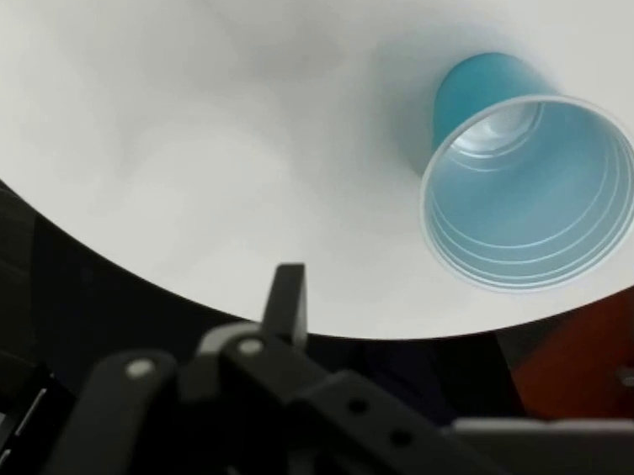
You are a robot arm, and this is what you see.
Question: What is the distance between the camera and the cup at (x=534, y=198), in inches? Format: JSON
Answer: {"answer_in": 12.9}

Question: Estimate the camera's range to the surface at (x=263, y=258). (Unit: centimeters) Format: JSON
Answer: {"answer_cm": 43.1}

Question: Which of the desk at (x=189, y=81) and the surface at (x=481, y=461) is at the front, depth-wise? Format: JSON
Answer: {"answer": "surface at (x=481, y=461)"}

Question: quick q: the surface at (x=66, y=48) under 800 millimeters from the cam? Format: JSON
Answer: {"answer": true}

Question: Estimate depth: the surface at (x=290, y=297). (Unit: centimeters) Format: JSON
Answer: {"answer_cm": 13.8}

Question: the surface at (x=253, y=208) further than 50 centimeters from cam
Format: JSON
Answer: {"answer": false}

